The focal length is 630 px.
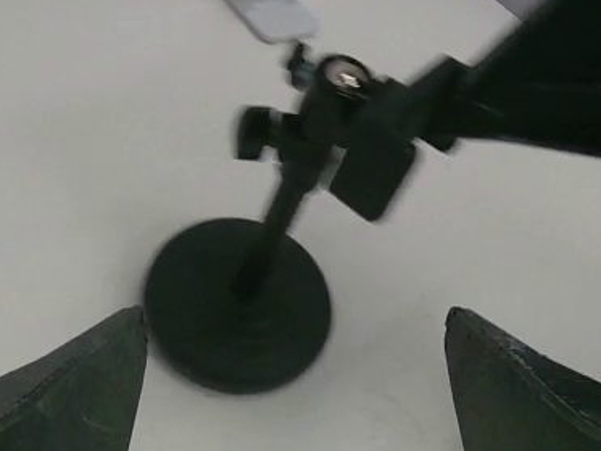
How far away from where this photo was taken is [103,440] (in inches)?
4.61

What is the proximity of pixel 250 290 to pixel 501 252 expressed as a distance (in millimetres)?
223

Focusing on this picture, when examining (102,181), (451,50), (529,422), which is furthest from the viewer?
(451,50)

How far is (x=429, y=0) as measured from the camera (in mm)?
694

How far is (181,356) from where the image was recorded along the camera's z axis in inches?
13.32

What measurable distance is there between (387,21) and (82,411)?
59.8cm

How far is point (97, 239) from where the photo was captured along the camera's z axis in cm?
38.3

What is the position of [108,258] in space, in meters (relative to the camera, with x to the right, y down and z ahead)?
(-0.115, 0.020, 0.378)

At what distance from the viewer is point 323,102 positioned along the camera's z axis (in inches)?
9.39

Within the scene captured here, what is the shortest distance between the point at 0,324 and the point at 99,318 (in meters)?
0.051

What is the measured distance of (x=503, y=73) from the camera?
0.228 m

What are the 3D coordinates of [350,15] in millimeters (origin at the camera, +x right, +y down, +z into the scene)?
(49, -205, 626)

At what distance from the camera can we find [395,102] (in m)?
0.223

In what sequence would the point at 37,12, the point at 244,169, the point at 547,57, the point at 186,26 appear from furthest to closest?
1. the point at 186,26
2. the point at 37,12
3. the point at 244,169
4. the point at 547,57

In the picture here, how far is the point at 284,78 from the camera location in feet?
1.753

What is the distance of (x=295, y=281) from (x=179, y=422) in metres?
0.107

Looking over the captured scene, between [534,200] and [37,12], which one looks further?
[534,200]

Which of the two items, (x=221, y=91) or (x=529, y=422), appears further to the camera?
(x=221, y=91)

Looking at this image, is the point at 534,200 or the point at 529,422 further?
the point at 534,200

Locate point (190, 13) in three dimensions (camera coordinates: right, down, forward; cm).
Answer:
(-9.4, -18.2, 54.9)

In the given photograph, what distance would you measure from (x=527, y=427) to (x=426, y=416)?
29.8cm

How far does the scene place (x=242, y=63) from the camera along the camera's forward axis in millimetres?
529

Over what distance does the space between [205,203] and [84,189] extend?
0.255 feet
